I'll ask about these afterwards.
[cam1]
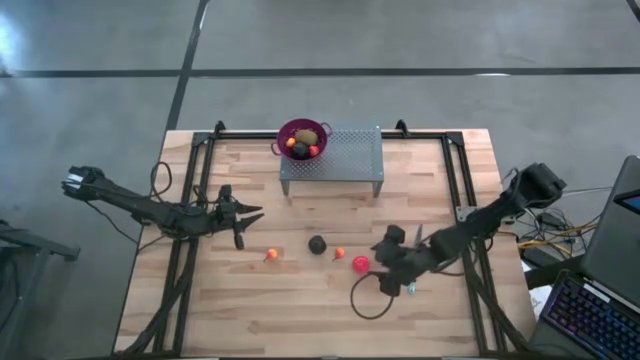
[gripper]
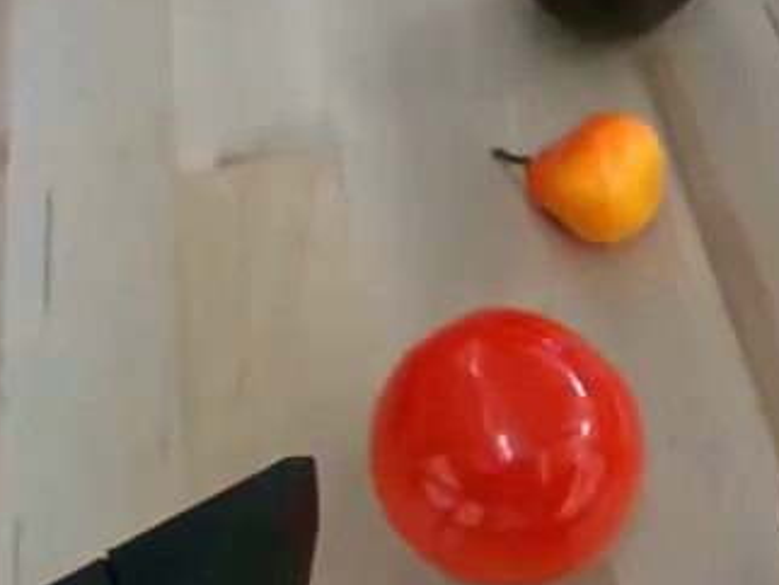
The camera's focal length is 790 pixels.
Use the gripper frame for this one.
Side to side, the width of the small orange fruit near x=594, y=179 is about 34 mm.
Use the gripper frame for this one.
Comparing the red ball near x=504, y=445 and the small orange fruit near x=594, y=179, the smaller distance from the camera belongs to the red ball.
